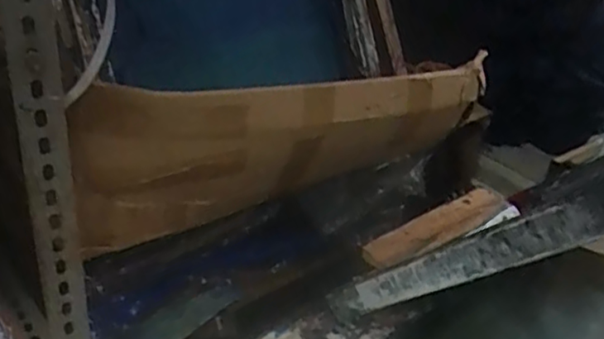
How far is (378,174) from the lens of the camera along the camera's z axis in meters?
1.15

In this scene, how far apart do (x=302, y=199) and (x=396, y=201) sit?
185 millimetres

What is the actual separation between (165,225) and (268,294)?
0.39 metres

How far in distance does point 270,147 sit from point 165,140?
138mm

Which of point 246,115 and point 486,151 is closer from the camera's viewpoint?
point 246,115

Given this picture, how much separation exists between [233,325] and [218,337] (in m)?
0.04

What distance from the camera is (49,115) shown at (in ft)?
1.67

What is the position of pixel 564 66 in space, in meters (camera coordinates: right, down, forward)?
(0.503, -0.197, 1.178)

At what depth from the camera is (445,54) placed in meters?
1.15

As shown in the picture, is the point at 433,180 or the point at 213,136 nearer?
the point at 213,136

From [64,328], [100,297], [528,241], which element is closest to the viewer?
[528,241]

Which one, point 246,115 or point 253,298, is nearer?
point 246,115

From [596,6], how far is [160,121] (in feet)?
2.75

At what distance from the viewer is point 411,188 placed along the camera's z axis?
1182 mm

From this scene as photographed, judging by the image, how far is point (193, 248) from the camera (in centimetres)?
106.0

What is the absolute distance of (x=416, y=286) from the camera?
2.165 ft

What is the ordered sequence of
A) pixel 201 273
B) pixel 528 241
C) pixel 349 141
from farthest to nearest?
1. pixel 201 273
2. pixel 349 141
3. pixel 528 241

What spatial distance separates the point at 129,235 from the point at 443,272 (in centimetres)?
39.1

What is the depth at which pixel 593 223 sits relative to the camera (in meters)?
0.47

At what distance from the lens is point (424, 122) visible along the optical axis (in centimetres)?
86.8

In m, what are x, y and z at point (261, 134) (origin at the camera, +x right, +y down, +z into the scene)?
(-0.048, -0.042, 0.738)

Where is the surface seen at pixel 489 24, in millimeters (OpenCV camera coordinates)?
(339, -263, 1112)

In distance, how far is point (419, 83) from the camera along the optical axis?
2.719 feet
